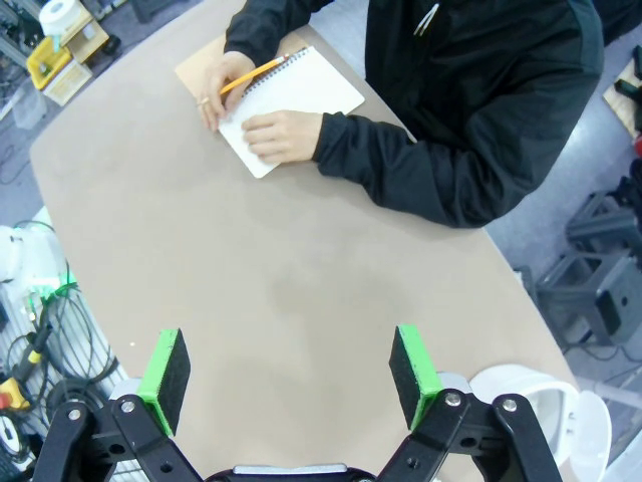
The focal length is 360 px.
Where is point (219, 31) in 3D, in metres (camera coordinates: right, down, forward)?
(-0.189, -0.405, 0.576)

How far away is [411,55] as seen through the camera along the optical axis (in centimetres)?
50.1

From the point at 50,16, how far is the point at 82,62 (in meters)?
0.405

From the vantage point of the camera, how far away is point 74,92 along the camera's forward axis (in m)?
1.550

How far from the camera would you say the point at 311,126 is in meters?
0.471

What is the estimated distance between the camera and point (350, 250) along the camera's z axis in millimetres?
522

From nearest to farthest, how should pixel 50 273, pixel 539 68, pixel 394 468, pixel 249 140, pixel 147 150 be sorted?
pixel 394 468 → pixel 539 68 → pixel 249 140 → pixel 147 150 → pixel 50 273

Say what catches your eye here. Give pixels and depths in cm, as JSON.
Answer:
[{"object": "spiral notebook", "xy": [291, 96], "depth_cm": 54.9}, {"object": "white bin", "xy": [547, 401], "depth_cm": 43.4}]

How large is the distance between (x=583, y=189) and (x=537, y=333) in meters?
1.331

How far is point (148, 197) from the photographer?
548 millimetres

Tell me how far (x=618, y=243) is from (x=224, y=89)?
1.454 meters

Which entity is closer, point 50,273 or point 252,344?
point 252,344

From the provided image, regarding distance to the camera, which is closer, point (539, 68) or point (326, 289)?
point (539, 68)

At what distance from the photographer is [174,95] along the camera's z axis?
1.855 ft

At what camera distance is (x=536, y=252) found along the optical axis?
54.70 inches

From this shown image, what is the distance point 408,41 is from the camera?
1.596 ft

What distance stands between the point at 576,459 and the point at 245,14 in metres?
0.811

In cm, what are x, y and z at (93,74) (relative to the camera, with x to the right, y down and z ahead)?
(-124.8, -96.0, 156.5)
